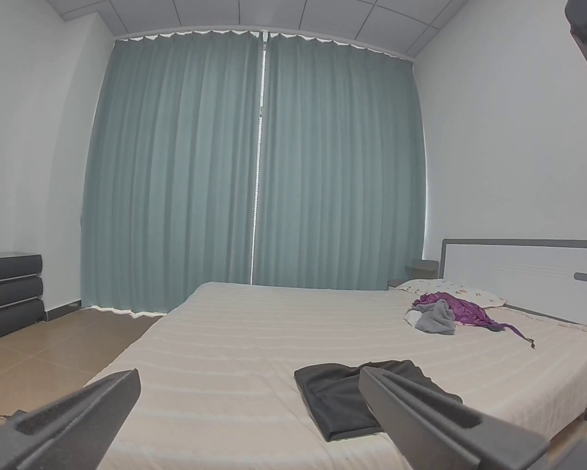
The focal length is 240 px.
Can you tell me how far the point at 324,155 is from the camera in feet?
7.053

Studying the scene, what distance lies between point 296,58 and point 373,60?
2.839 ft

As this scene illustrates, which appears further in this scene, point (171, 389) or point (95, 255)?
point (95, 255)

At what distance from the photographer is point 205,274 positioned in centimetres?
193.9

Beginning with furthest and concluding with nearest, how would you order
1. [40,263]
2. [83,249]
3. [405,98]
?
[405,98] → [83,249] → [40,263]

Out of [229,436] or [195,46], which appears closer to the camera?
[229,436]

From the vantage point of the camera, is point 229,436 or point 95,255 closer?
point 229,436

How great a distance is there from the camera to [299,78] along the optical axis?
2.138m

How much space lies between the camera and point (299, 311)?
1092 millimetres

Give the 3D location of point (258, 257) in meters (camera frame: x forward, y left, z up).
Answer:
(2.030, 0.298, -0.189)

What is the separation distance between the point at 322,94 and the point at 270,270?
5.636 ft

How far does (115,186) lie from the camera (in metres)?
1.806

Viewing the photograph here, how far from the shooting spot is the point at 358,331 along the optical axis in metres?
0.857

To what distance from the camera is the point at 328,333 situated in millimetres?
817

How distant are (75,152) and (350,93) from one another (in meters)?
2.635

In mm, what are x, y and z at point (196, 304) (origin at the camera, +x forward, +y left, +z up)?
(1027, 444, -322)

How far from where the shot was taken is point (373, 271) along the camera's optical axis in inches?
88.15

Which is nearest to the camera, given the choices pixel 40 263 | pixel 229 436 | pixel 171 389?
pixel 229 436

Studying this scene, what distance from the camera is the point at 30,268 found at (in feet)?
3.552

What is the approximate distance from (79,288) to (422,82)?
4.065 meters

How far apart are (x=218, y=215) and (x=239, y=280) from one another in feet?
1.929

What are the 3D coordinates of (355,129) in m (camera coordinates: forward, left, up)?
(2.215, -0.603, 0.990)

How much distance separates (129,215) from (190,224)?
1.909ft
